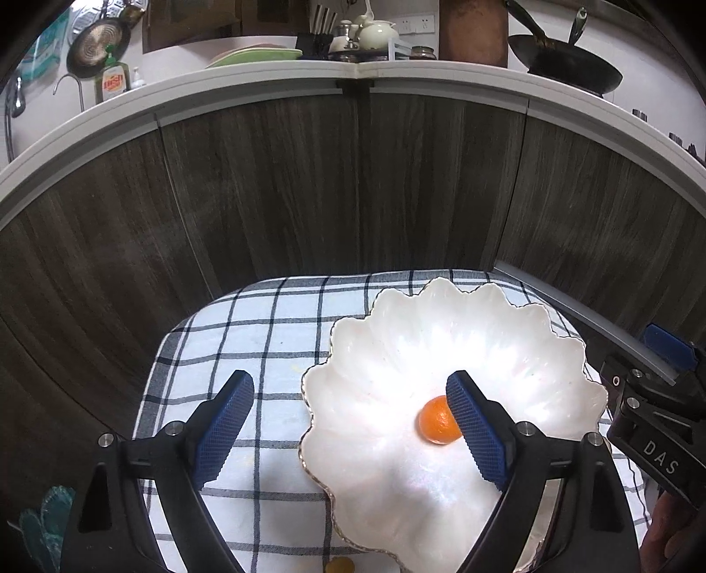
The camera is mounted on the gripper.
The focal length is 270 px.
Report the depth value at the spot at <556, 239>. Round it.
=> I'd say 39cm.
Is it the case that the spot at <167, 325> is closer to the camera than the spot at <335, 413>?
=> No.
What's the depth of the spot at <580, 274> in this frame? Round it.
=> Somewhere near 38cm.
